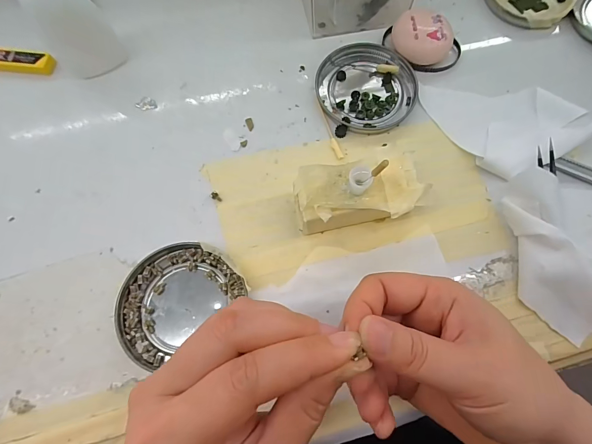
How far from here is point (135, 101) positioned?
0.286m

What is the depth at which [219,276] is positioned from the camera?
23.7 cm

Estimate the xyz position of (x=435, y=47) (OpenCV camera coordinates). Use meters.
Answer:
(0.111, -0.138, 0.261)

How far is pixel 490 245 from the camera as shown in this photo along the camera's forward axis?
9.13 inches

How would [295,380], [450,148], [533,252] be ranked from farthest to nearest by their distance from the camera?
[450,148] → [533,252] → [295,380]

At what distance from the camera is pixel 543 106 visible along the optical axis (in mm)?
255

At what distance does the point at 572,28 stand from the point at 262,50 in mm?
277

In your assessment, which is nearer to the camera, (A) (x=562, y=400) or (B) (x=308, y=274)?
(A) (x=562, y=400)

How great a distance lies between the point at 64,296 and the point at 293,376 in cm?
19.4

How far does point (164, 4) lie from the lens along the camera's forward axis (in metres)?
0.314

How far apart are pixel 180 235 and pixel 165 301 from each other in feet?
0.149

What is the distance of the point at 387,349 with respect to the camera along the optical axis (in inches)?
5.42

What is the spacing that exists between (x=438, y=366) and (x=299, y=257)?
12.2 centimetres

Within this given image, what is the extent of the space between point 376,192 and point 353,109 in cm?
8.9

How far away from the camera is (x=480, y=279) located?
22.5 centimetres

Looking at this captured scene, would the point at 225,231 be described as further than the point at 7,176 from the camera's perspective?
No

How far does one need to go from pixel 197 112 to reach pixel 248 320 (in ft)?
0.650

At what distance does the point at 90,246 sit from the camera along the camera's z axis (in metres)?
0.253

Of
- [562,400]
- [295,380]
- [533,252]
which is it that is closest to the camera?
[295,380]

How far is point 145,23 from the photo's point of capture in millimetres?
309

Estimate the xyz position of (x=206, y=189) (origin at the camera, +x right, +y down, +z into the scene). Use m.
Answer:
(-0.064, -0.023, 0.258)

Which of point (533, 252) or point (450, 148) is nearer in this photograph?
point (533, 252)

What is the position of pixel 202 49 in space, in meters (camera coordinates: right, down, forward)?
(-0.077, -0.146, 0.301)
